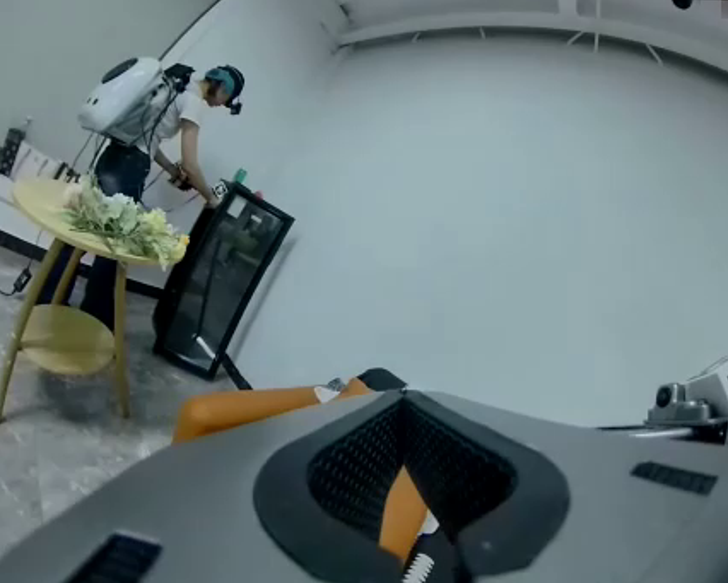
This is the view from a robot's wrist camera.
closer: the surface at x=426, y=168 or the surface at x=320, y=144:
the surface at x=426, y=168
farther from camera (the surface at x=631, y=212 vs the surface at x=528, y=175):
the surface at x=528, y=175
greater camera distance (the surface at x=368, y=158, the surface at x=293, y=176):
the surface at x=293, y=176
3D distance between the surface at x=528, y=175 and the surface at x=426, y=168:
1.6 feet
